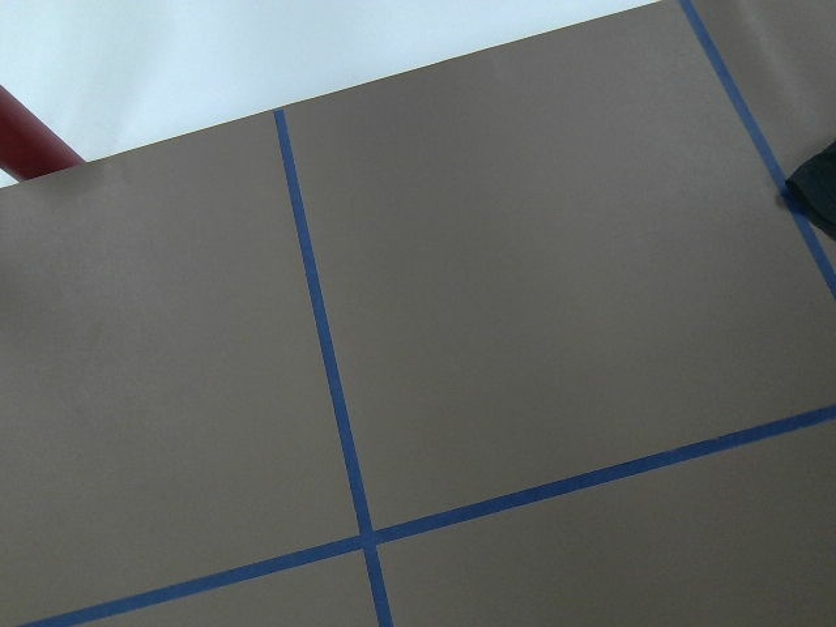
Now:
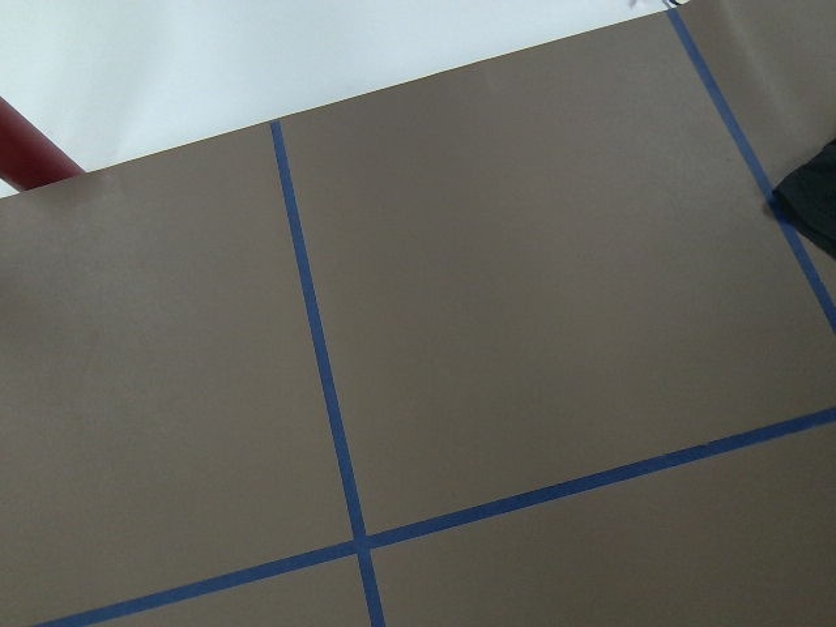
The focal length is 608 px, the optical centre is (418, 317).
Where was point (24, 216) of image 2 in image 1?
[24, 205]
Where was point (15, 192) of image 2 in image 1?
[14, 182]
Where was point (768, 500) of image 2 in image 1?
[780, 495]
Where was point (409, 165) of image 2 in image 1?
[415, 154]
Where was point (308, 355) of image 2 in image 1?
[313, 348]
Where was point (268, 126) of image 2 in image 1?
[272, 114]
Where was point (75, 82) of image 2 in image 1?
[74, 71]
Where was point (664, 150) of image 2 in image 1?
[674, 140]
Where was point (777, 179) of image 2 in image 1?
[791, 169]
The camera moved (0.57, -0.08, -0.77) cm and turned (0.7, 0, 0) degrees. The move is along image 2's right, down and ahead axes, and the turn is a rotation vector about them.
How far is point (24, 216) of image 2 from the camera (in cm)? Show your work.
Match in image 1: (24, 205)
Lens distortion: small
With the camera's turn undone = (24, 205) rotated by (-0.7, 0, 0) degrees = (25, 213)
Parallax in y = 213 - 216 = -3 px, too small to triangulate
Depth: about 58.7 cm
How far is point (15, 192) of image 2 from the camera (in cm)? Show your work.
Match in image 1: (14, 182)
Lens distortion: small
With the camera's turn undone = (14, 182) rotated by (-0.7, 0, 0) degrees = (15, 190)
Parallax in y = 190 - 192 = -2 px, too small to triangulate
Depth: about 62.4 cm
